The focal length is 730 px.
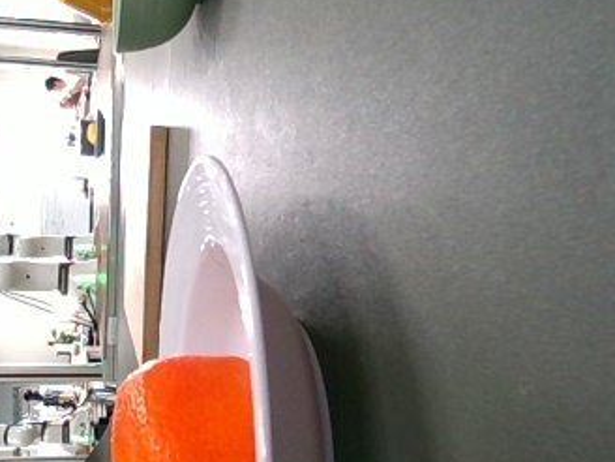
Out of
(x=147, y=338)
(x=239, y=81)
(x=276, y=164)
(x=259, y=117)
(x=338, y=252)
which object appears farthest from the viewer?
(x=147, y=338)

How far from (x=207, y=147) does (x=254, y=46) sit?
118 millimetres

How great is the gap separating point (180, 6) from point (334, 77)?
0.892 ft

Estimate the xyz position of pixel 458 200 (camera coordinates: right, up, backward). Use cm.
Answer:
(3.1, 0.6, -15.6)

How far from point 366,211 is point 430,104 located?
0.041 meters

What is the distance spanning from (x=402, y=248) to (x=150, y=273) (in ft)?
1.716

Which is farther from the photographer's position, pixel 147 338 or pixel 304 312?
pixel 147 338

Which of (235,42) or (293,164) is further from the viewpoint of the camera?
(235,42)

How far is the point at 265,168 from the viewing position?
0.312 meters

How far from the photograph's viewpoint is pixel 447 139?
16.2 centimetres

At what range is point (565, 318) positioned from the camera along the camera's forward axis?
0.122m

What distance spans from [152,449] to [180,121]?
0.408 meters

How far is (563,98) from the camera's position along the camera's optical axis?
12.5 centimetres

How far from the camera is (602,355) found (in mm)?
113

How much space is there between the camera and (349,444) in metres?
0.207

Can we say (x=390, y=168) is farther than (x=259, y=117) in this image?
No

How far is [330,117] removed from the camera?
23.4cm

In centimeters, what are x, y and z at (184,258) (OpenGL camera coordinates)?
(-5.3, -1.2, -30.7)

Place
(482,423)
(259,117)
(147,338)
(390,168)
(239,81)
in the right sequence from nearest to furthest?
(482,423) < (390,168) < (259,117) < (239,81) < (147,338)

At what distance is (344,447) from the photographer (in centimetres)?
21.2

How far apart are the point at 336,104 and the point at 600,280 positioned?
0.128 m

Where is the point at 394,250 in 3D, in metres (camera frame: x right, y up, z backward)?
(0.021, -0.005, -0.184)

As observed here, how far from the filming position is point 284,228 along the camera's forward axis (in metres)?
0.279
